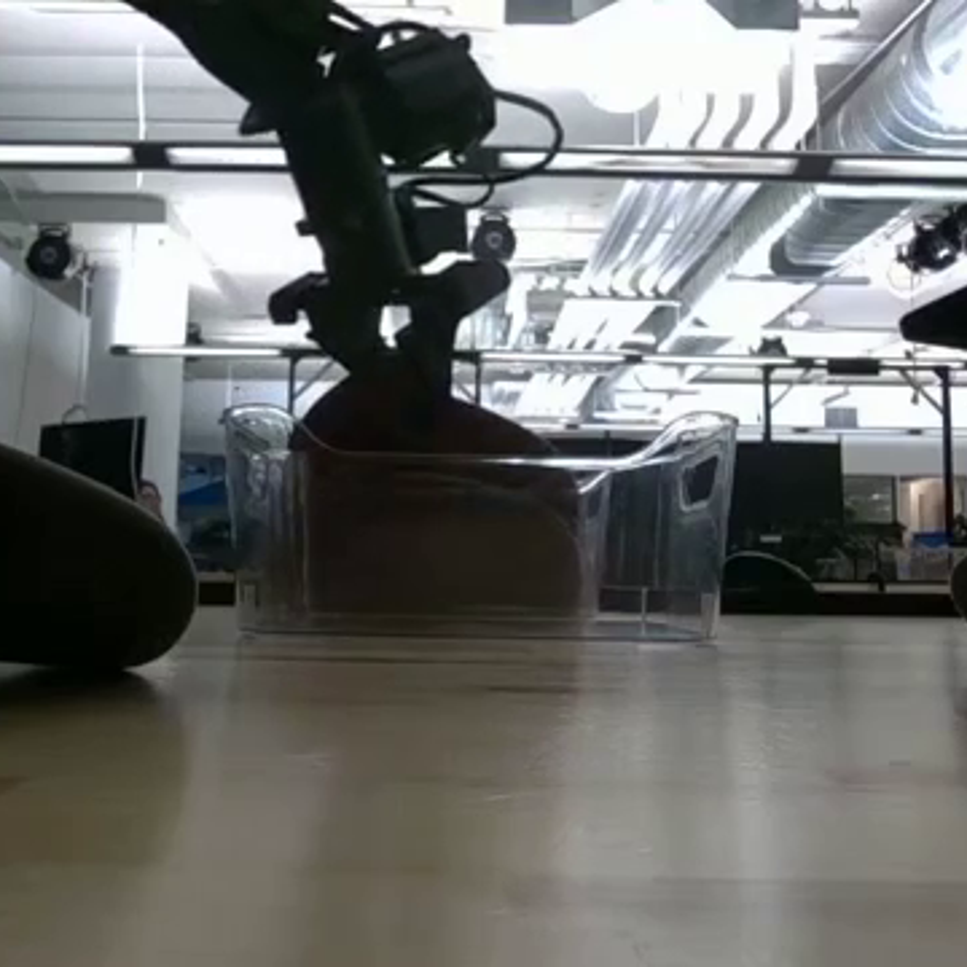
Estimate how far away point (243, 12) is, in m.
0.490
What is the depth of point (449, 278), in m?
0.507
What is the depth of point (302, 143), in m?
0.511
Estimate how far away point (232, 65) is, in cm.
52.5
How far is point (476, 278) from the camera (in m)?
0.510
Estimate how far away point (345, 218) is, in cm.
52.1
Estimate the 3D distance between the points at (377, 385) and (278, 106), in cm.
19.7
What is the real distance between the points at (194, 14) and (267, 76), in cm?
5.0
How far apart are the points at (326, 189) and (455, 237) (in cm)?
10.5
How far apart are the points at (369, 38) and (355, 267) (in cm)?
12.9
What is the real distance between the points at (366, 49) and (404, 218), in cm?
10.0
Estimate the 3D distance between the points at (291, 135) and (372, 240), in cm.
7.5
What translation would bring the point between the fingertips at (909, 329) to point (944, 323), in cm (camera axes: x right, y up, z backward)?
1.0, 0.1, 1.0
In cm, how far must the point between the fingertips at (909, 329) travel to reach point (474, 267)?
23.1
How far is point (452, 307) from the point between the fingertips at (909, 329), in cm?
23.3
